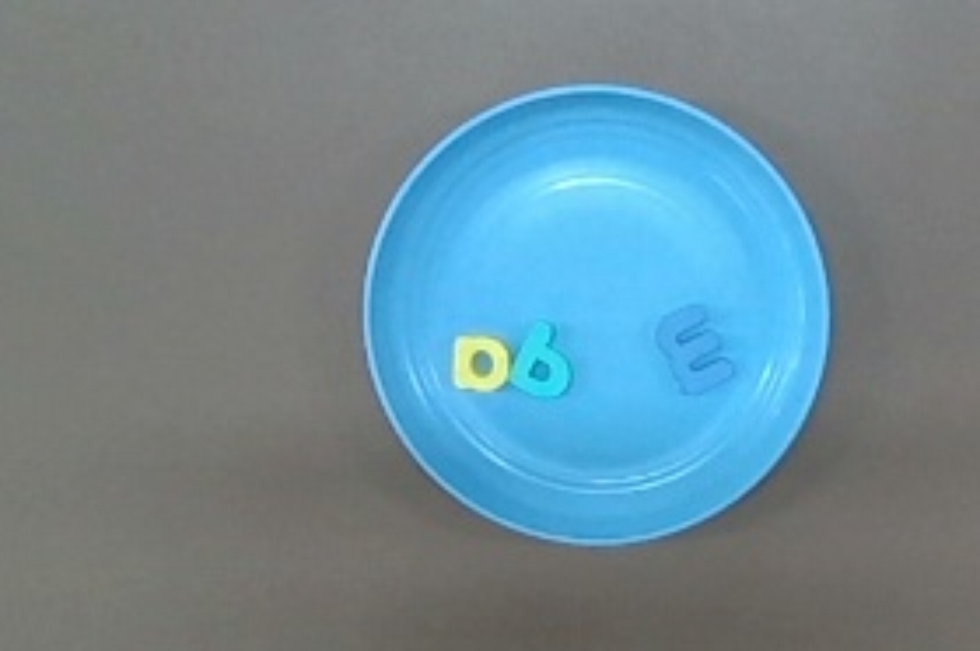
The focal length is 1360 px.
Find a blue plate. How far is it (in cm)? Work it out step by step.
Pixel: (596, 362)
Edge pixels: (365, 316), (831, 316)
Size in the image = 831 - 365 = 466 px
Physical size ≈ 19.8 cm
Distance = focal length · physical size / size in the image = 1360 · 19.8 / 466 = 57.8 cm
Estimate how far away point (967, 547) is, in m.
0.619
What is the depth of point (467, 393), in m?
0.597
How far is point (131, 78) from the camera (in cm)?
58.2
